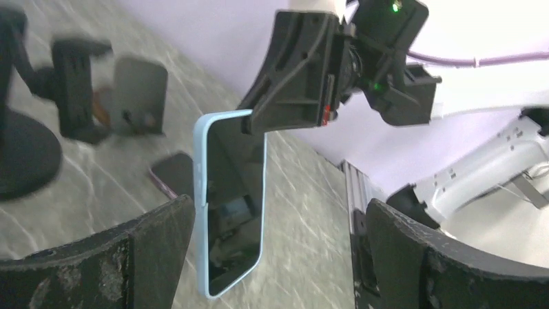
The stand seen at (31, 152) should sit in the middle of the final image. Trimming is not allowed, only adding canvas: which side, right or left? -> Left
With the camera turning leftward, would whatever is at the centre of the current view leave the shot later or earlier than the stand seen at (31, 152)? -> Earlier
